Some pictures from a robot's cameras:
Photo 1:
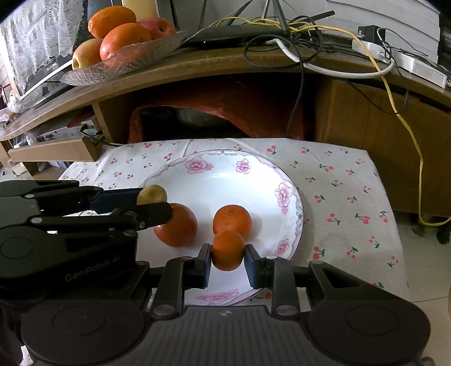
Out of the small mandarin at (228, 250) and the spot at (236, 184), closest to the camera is the small mandarin at (228, 250).
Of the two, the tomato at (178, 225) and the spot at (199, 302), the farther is the tomato at (178, 225).
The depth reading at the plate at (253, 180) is 9.0 in.
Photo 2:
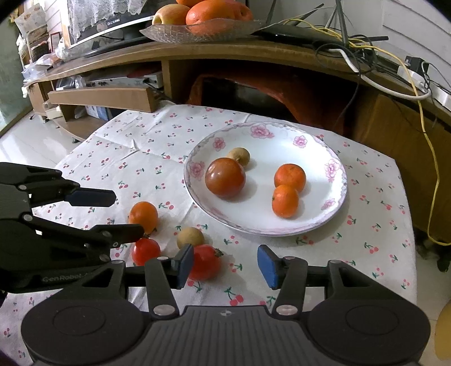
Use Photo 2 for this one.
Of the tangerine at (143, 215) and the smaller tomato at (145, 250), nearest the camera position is the smaller tomato.
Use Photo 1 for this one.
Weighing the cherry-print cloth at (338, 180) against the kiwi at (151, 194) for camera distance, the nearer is the kiwi.
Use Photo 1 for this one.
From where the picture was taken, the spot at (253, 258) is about 4.2 in away.
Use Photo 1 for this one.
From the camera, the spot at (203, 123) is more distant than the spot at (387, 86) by 7.9 in.
